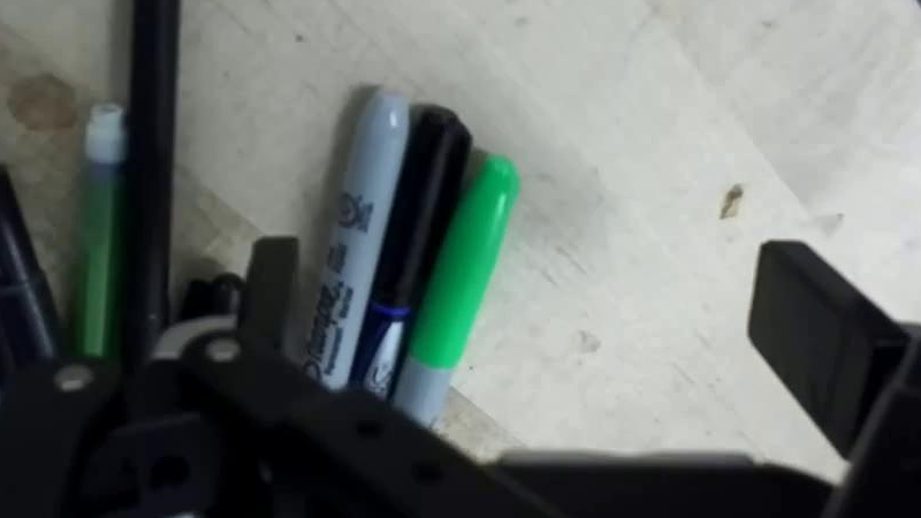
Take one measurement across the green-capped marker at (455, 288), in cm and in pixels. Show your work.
Actual size ≈ 1.2 cm
Endpoints: (431, 279), (483, 298)
Size in pixels = √((483 - 431)² + (298 - 279)²) = 55 px
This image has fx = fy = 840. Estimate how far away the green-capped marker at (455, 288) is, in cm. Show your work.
Depth = focal length · actual size / size in pixels = 840 · 1.2 / 55 = 18.3 cm
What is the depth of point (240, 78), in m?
0.167
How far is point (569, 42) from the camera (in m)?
0.174
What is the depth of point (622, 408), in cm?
22.2
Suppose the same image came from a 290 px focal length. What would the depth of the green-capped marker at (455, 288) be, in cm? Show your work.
Depth = focal length · actual size / size in pixels = 290 · 1.2 / 55 = 6.3 cm
